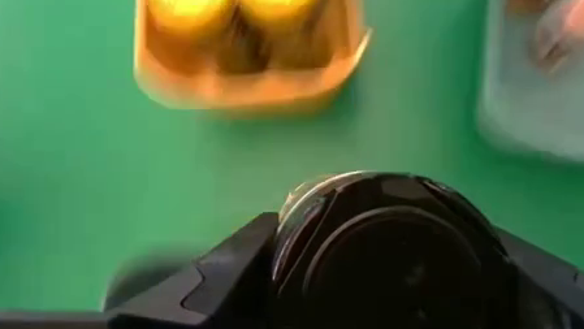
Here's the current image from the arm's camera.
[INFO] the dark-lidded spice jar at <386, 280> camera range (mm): 76
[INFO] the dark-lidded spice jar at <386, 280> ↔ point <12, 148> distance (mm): 378
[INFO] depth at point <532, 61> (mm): 301
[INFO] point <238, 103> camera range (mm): 261
